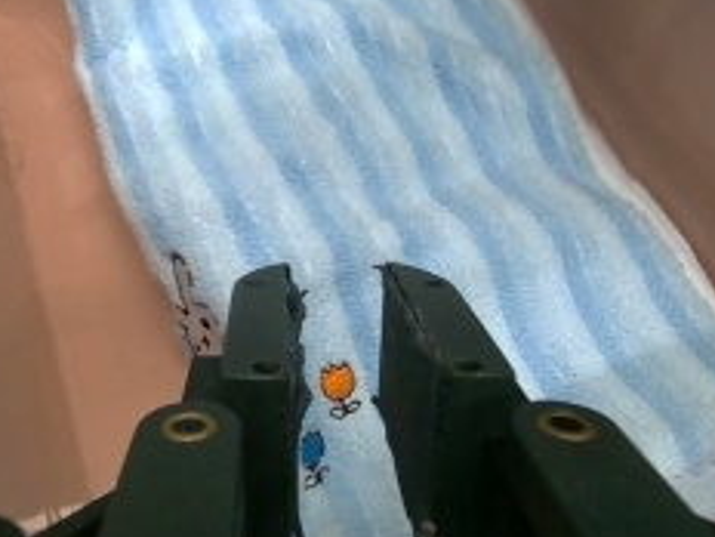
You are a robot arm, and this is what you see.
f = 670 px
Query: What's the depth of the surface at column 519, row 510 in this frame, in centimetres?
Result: 7.2 cm
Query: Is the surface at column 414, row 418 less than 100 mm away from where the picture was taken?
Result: yep
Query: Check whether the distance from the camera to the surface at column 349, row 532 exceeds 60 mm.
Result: yep
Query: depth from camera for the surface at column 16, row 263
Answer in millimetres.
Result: 165 mm
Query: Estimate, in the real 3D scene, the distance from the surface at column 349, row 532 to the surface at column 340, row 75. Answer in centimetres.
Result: 12.6 cm
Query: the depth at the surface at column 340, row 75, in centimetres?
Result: 19.6 cm
